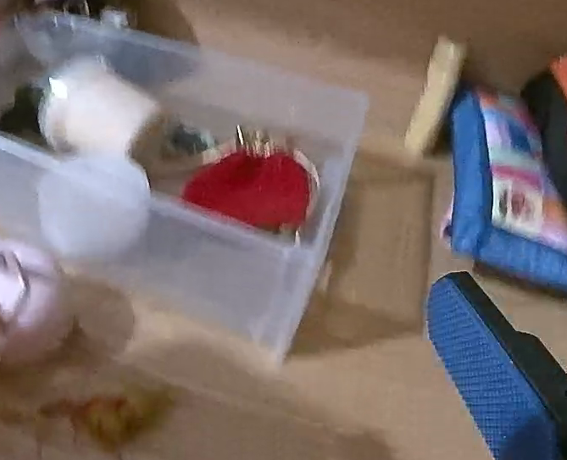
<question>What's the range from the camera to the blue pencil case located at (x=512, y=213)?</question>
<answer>30.4 cm</answer>
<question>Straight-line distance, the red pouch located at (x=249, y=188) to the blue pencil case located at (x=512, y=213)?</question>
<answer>16.4 cm</answer>
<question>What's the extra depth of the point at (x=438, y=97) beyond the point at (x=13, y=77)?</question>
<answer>5.8 cm</answer>
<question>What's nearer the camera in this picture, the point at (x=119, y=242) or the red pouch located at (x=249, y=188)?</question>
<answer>The point at (x=119, y=242)</answer>
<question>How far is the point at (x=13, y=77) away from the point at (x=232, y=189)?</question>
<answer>18.9 cm</answer>
